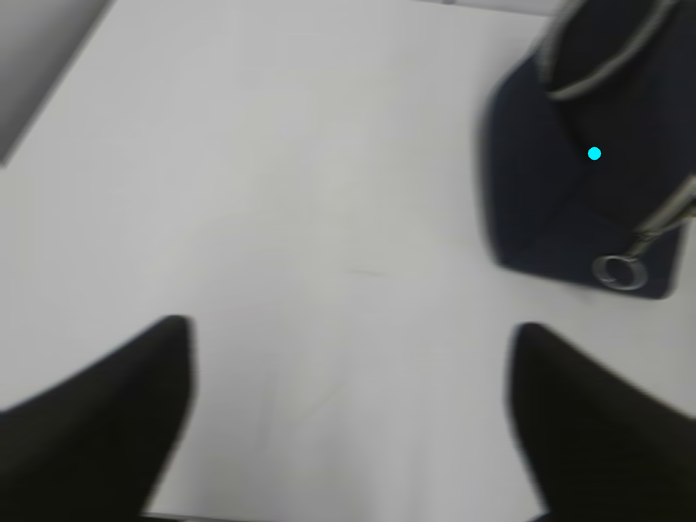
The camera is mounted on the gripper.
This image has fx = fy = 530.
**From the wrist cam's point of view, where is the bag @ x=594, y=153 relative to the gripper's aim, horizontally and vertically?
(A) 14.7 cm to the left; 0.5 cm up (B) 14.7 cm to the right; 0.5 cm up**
B

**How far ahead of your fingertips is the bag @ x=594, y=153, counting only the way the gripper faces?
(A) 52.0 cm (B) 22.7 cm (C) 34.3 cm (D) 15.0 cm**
B

